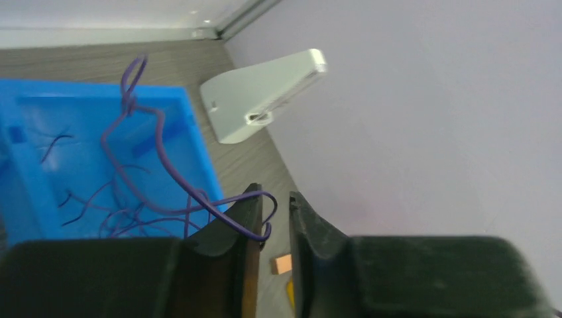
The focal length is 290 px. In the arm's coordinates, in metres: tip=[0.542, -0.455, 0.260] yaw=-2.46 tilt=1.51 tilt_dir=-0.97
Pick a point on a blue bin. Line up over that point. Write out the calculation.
Blue bin: at (48, 108)
Where the gripper would land: (86, 264)
Gap right in the image: about -0.092 m
Gap up in the image: about 0.077 m
Image right, in the arm's axes = (cos(yaw), sin(yaw)) = (cos(-2.46), sin(-2.46)) = (-0.777, -0.630)
Image up, in the arm's axes = (-sin(yaw), cos(yaw)) = (0.630, -0.777)
Move = gap right * image right + gap up * image up = -0.092 * (-0.777, -0.630) + 0.077 * (0.630, -0.777) = (0.120, -0.002) m
New position = tip + move = (0.542, -0.455) + (0.120, -0.002) = (0.662, -0.457) m
Distance to move = sqrt(0.120^2 + (-0.002)^2) = 0.120 m
Lined up already (within 0.02 m)? 0.120 >= 0.02, so no
